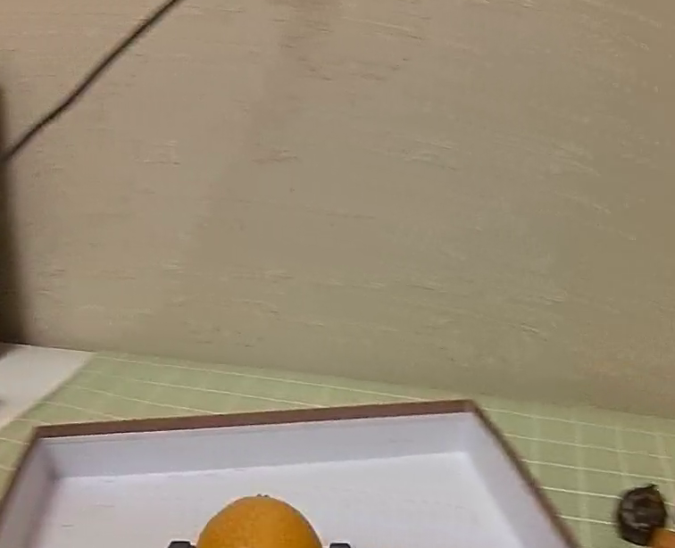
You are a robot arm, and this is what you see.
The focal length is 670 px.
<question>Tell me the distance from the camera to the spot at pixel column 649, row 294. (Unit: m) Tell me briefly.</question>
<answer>Approximately 0.545 m.</answer>
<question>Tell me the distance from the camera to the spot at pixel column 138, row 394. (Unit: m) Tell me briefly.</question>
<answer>Approximately 0.568 m.</answer>
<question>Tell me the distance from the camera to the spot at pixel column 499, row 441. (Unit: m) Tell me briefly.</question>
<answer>Approximately 0.431 m.</answer>
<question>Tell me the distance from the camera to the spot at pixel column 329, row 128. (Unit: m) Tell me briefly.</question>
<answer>Approximately 0.582 m.</answer>
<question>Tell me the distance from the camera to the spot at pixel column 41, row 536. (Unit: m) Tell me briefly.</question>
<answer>Approximately 0.373 m.</answer>
